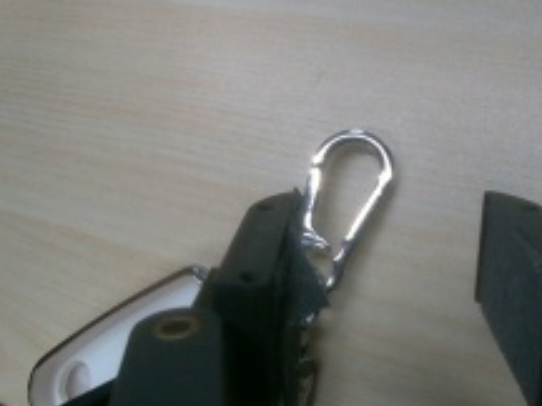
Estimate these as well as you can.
depth excess of the spot at (86,296) over the spot at (212,367) = 12.5 cm
excess range of the spot at (104,279) relative to the spot at (347,23) = 2.8 cm
true distance the spot at (347,23) to the spot at (212,367) = 12.2 cm
viewer distance to the spot at (191,149) = 17.8 cm
